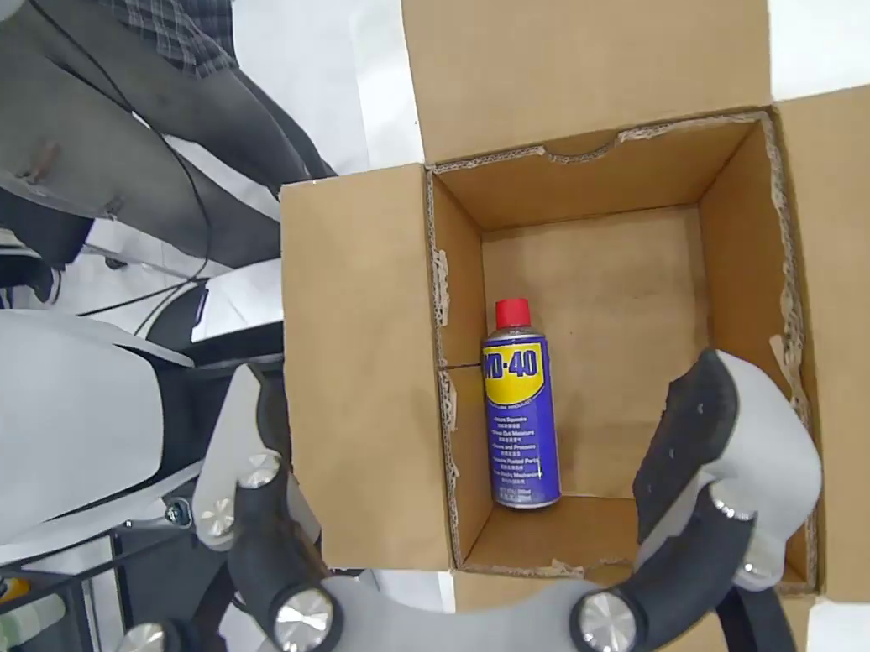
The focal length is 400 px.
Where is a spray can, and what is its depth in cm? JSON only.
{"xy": [522, 414], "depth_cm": 36.3}
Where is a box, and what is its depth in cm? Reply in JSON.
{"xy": [589, 28], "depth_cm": 25.1}
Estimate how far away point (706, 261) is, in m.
0.373
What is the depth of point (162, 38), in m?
0.513
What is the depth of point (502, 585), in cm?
28.1
